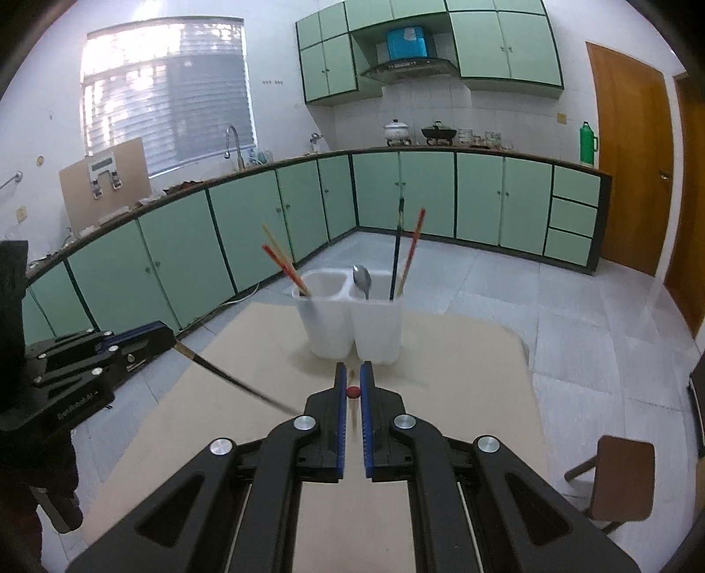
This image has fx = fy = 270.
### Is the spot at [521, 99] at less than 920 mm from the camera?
no

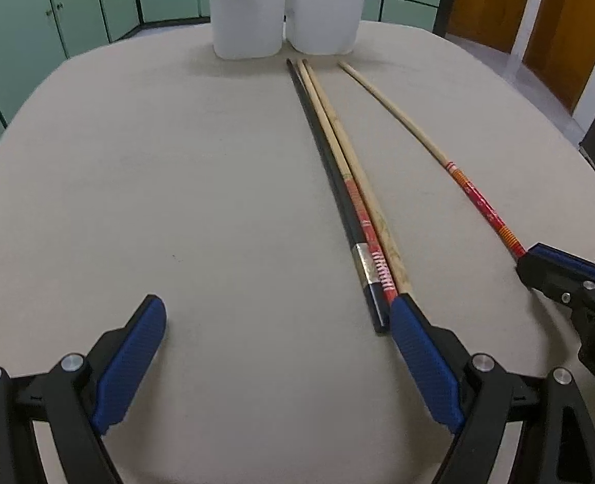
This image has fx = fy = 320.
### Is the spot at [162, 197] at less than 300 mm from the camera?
yes

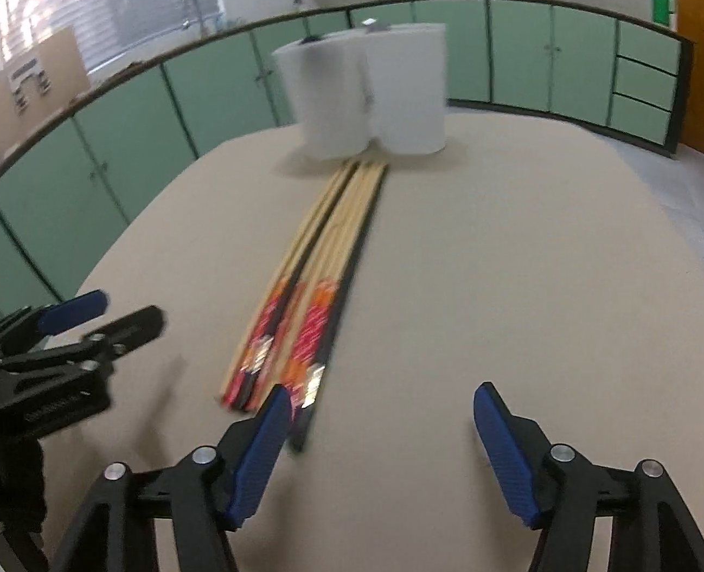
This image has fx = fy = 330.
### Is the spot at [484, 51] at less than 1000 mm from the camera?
no

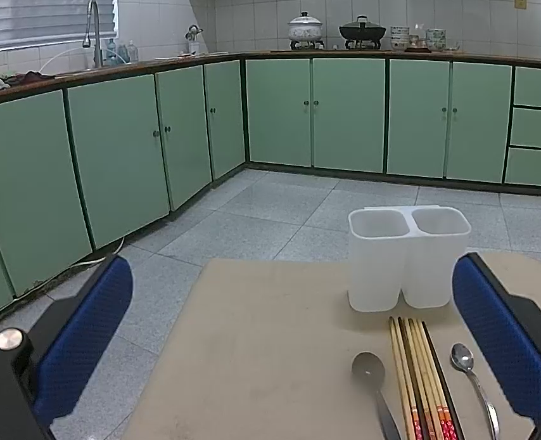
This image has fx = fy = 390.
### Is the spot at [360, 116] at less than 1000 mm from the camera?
no

